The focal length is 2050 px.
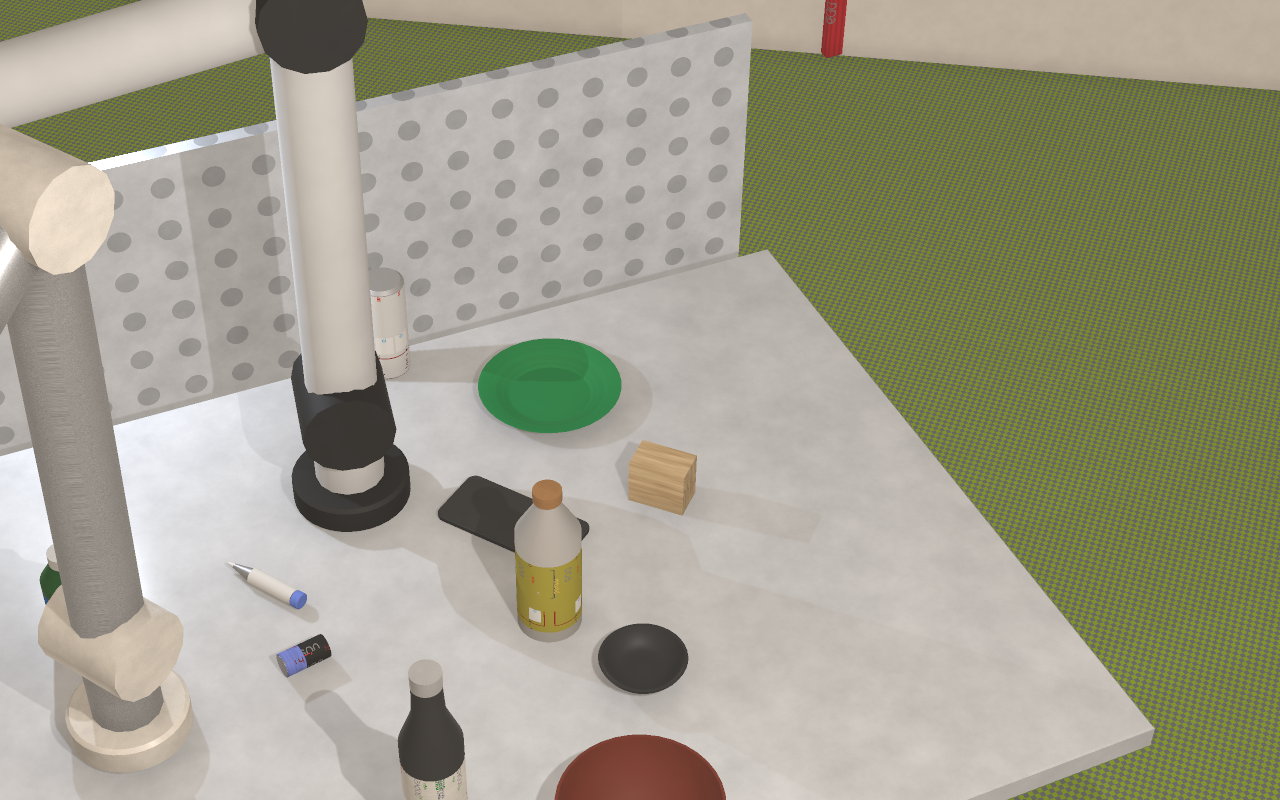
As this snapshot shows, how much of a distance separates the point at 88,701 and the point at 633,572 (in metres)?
0.584

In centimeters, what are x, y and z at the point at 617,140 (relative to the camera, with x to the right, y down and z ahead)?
(-2.8, -32.4, 255.2)

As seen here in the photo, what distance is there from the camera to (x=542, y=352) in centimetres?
246.2

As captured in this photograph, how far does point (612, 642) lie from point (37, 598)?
0.614 m

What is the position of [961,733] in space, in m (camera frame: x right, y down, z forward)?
(0.323, 0.335, 2.052)

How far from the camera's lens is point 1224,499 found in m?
3.611

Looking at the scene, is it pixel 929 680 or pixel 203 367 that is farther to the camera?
pixel 203 367

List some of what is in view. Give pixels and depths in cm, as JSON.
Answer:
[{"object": "plate", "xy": [549, 385], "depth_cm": 243.1}, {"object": "marker", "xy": [272, 585], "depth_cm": 216.5}]

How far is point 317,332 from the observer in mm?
2094

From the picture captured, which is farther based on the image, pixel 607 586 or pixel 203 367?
pixel 203 367

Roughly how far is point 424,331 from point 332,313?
0.542 meters

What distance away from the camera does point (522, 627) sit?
7.022 feet

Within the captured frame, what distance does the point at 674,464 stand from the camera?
7.399 ft

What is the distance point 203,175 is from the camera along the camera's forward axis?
7.639ft

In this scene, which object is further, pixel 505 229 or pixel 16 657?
pixel 505 229

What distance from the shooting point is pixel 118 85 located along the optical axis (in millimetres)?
1851

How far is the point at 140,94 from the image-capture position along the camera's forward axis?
4.513 metres

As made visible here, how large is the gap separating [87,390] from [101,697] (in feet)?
1.245
